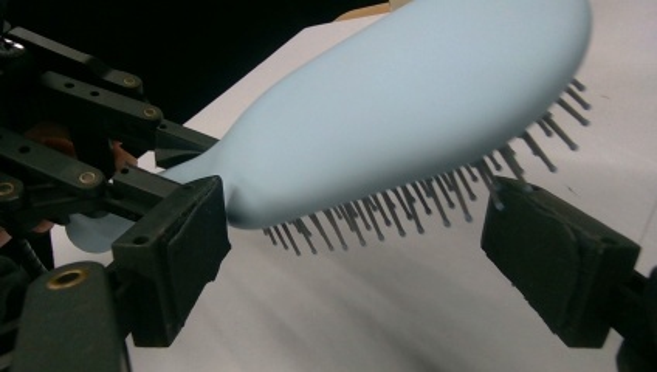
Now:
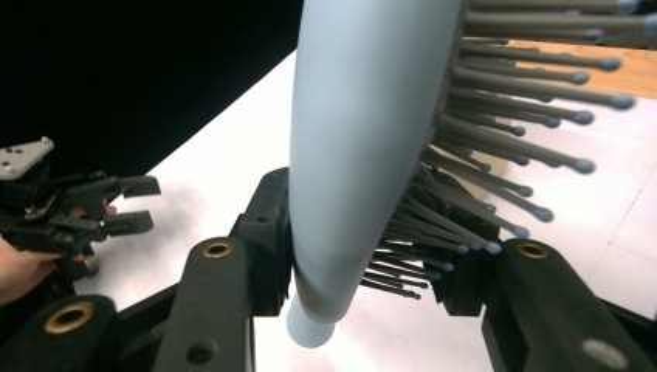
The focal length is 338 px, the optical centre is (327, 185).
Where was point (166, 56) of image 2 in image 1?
[176, 78]
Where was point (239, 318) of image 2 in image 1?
on the gripper
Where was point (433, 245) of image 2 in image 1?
on the gripper
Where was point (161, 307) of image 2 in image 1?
on the gripper
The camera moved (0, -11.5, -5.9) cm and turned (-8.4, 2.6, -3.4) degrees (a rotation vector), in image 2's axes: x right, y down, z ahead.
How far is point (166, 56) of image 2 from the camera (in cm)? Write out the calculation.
In image 1: (176, 78)
Lens distortion: small
Corrected for the turn = (176, 78) rotated by (8.4, -2.6, 3.4) degrees = (156, 7)
Parallax in y = 7 - 56 = -49 px
Pixels from centre = 7 - 185 = -178 px
Depth = (focal length * move down - pixels from centre * move ahead) / parallax = (338 * (-11.5) - (-178) * (-5.9)) / (-49) = (-3887 - 1050.2) / (-49) = -4937.2 / (-49) = 100.8 cm
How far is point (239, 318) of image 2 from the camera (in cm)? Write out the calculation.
In image 1: it moves with the camera, so can't triangulate
Depth ≈ 5.5 cm
